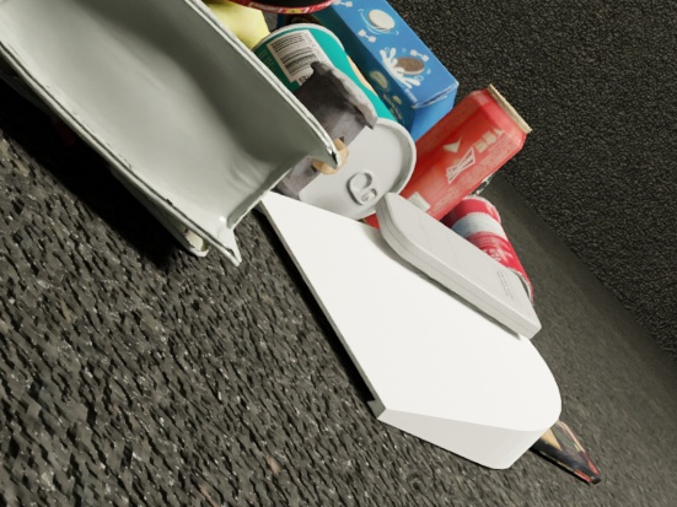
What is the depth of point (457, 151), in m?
0.967
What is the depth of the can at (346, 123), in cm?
92.6
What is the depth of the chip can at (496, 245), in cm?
123.3
